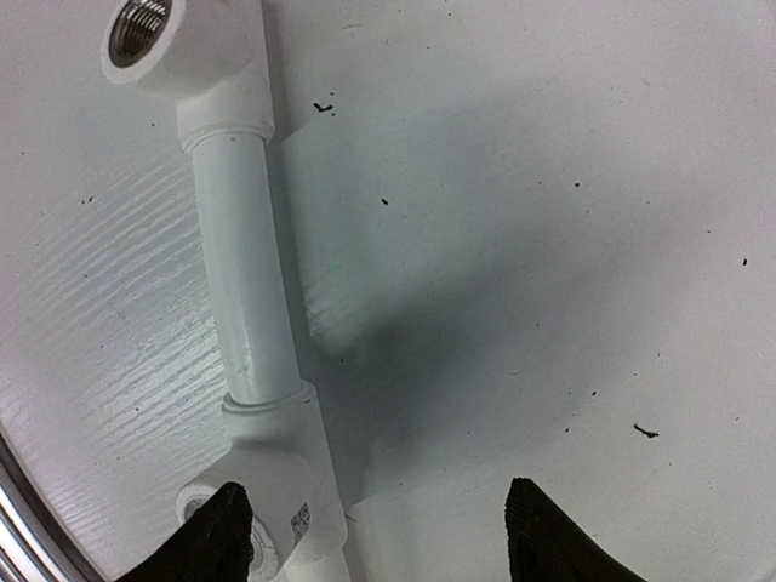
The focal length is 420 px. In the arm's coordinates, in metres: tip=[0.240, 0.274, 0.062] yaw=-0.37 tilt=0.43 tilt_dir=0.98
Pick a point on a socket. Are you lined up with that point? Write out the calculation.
Socket: at (143, 30)
Where the gripper would land: (368, 415)
Gap right in the image ≈ -0.071 m
Gap up in the image ≈ 0.128 m
Image right, in the arm's axes = (cos(yaw), sin(yaw)) = (cos(-0.37), sin(-0.37)) = (0.932, -0.362)
Image up, in the arm's axes = (-sin(yaw), cos(yaw)) = (0.362, 0.932)
Move = gap right × image right + gap up × image up = -0.071 × (0.932, -0.362) + 0.128 × (0.362, 0.932) = (-0.020, 0.145) m
Target = tip + move = (0.240, 0.274) + (-0.020, 0.145) = (0.220, 0.419) m
Length of the move = √((-0.020)² + 0.145²) = 0.146 m
Lined up (within 0.02 m)? 0.146 ≥ 0.02, so no
